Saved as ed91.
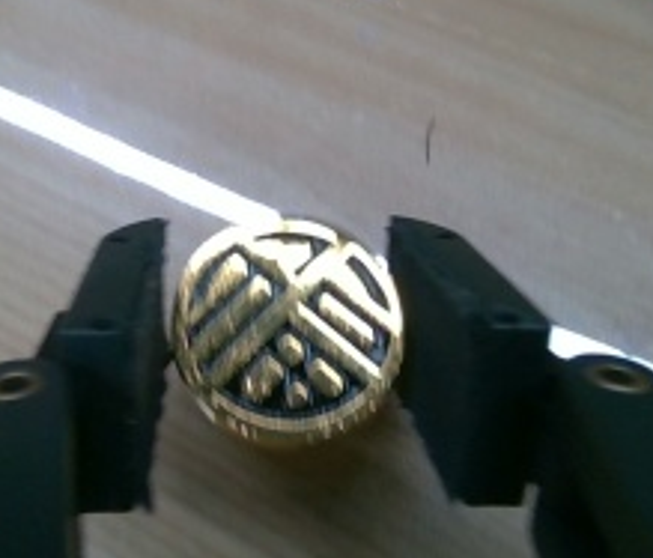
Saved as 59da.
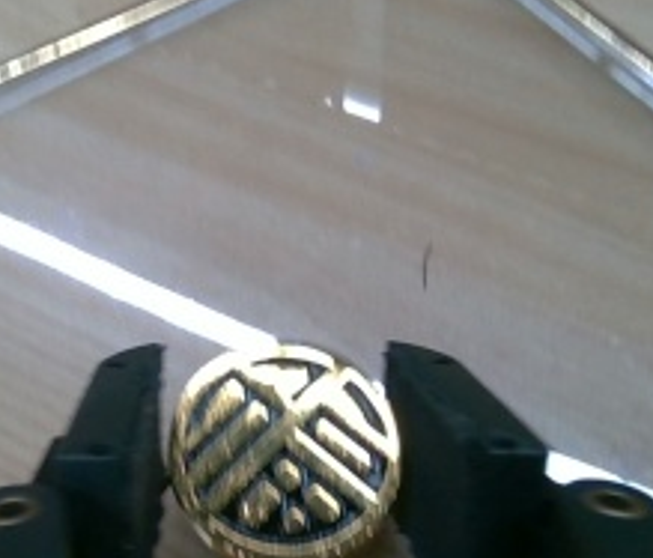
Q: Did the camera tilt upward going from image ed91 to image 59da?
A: Yes.
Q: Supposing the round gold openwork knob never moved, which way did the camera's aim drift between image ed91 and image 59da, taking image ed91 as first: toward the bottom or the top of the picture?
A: The top.
